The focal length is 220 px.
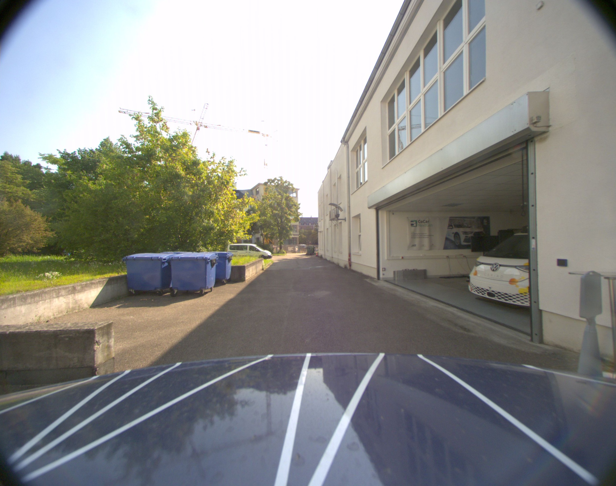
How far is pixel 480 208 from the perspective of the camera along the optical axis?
8208 millimetres

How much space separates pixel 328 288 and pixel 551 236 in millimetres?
6490

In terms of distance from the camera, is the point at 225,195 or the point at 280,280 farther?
the point at 225,195

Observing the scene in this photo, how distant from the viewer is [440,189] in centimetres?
540

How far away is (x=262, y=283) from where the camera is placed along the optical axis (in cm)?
977

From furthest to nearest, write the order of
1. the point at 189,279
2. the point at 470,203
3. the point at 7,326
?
the point at 470,203 > the point at 189,279 > the point at 7,326

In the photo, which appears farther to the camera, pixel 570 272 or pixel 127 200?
pixel 127 200

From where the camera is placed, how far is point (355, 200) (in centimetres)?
1268

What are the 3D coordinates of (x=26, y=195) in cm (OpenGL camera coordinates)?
(-3193, 559, -2440)

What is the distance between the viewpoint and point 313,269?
51.3 ft

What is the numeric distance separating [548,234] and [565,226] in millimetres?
216

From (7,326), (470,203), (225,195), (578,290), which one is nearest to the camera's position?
(578,290)

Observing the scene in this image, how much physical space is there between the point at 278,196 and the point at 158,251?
32785 mm

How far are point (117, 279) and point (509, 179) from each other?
440 inches

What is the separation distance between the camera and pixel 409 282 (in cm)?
938

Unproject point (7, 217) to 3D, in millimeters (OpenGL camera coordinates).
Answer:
(-13822, 1268, -9922)

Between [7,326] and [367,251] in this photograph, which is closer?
[7,326]

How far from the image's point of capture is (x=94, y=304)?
18.6 ft

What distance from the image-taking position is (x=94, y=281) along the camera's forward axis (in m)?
6.58

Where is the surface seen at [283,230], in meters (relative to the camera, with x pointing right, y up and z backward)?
(-4.64, 2.76, -38.59)

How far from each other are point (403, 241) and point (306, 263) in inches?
471

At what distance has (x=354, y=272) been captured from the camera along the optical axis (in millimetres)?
13375

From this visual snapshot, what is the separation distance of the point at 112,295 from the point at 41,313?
1742 mm
